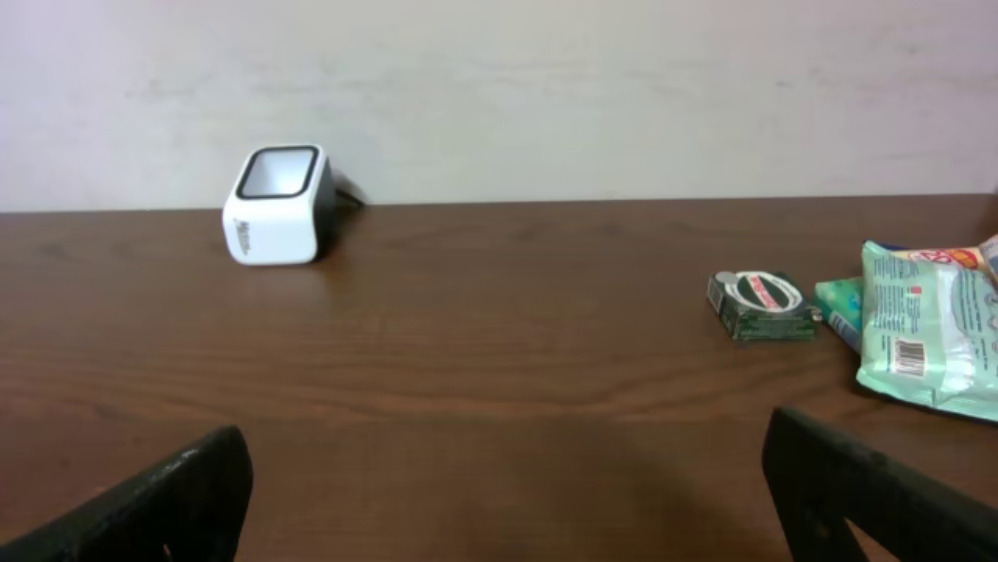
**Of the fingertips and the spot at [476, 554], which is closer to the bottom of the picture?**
the spot at [476, 554]

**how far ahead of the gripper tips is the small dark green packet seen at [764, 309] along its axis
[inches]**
10.0 inches

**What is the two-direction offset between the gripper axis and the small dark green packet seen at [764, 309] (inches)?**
right 7.7 inches; down 4.0 inches

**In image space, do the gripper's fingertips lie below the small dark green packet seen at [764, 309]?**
yes

